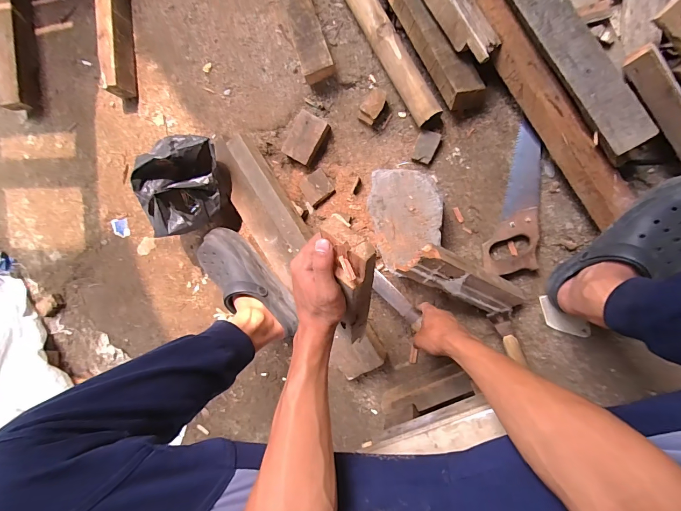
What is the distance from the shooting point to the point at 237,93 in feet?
2.427

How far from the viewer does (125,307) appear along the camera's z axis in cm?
82.8

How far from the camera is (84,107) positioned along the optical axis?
0.814 meters

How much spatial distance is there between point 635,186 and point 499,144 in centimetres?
23.6

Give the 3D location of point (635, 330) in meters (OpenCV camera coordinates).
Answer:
(0.359, 0.091, 0.424)

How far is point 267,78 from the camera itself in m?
0.729

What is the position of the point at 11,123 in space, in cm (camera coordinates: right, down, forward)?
(-80.6, -32.2, 85.4)

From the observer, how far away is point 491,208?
2.192 feet

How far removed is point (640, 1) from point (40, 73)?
4.030 feet

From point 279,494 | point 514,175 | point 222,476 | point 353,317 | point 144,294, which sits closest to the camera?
point 279,494

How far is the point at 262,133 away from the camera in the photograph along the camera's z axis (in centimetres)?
74.7

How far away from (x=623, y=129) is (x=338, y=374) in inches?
26.38

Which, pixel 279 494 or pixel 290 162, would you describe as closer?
pixel 279 494

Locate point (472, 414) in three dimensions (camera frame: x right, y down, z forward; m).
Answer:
(0.175, 0.212, 0.464)

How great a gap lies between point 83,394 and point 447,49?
704 millimetres

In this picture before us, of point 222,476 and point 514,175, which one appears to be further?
point 514,175

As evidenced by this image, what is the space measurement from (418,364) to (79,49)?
103.5 centimetres

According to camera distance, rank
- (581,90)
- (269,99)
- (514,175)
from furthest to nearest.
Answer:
(269,99) > (514,175) > (581,90)

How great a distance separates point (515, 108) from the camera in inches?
25.32

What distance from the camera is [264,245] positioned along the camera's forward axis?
0.719 metres

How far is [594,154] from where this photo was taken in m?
0.584

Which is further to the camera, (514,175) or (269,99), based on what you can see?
(269,99)

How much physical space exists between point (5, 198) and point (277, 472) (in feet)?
3.336
